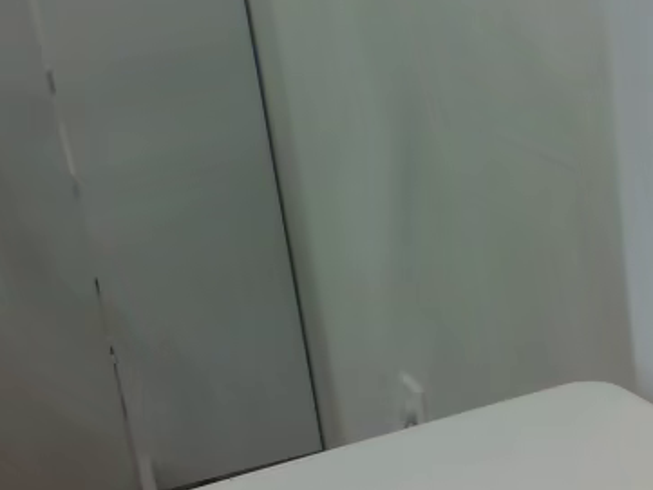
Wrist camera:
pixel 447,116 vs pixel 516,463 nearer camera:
pixel 516,463
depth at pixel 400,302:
135 cm
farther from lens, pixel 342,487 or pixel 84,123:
pixel 84,123
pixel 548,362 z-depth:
102 cm
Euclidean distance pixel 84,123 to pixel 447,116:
75 cm
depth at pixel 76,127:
166 cm
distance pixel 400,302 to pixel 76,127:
62 cm
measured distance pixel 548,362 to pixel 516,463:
31 cm
